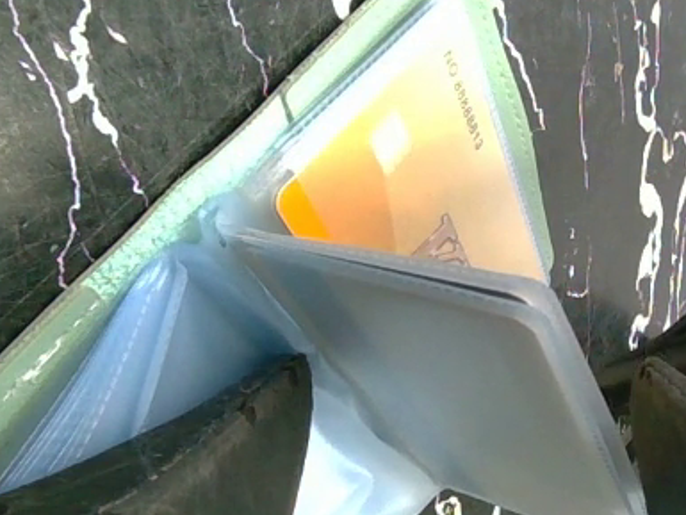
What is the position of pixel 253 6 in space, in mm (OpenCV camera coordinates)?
(-14, -41, 131)

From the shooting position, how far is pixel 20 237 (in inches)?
4.41

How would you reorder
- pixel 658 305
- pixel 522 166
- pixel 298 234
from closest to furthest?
pixel 298 234
pixel 522 166
pixel 658 305

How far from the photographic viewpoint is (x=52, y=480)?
0.306 ft

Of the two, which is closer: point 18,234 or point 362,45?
point 18,234

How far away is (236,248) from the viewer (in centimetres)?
12.9

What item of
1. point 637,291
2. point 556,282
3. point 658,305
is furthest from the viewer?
point 658,305

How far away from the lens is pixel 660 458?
117 mm

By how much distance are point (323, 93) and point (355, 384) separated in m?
0.056

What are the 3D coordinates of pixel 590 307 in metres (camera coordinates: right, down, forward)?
(0.088, 0.018, 0.264)

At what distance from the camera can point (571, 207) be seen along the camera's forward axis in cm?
23.6

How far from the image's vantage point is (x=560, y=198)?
0.748 ft

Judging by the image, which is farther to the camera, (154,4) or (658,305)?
(658,305)

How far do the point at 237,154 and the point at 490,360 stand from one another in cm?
5.3

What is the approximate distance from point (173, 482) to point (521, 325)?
47 mm

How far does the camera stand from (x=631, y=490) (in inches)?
5.26

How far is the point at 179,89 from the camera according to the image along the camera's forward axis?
4.91 inches

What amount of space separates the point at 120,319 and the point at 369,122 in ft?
0.176

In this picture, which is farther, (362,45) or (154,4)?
(362,45)

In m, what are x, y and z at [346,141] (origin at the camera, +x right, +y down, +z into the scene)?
(0.001, -0.020, 0.137)

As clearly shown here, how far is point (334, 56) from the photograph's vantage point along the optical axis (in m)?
0.140

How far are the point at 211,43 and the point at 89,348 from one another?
5.0 centimetres

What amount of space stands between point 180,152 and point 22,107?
0.98 inches
